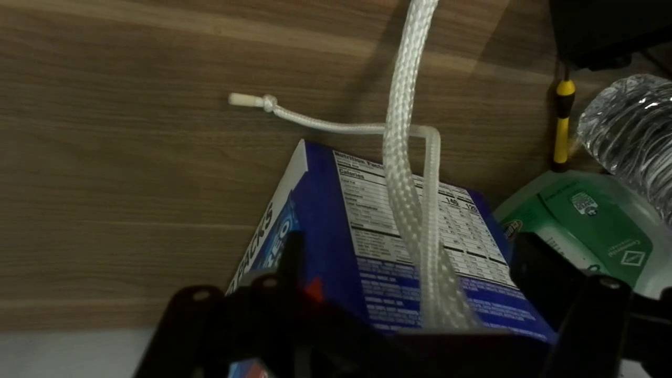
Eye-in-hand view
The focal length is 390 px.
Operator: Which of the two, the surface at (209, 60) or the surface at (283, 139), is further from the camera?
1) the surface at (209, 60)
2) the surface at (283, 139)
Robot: 2)
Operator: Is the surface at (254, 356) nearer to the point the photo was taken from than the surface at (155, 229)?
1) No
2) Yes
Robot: 2)
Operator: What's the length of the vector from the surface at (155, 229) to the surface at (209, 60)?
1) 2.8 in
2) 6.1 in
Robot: 2)
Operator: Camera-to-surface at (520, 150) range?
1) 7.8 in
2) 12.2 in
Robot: 2)
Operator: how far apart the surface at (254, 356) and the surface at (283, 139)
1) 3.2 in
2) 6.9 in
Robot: 2)
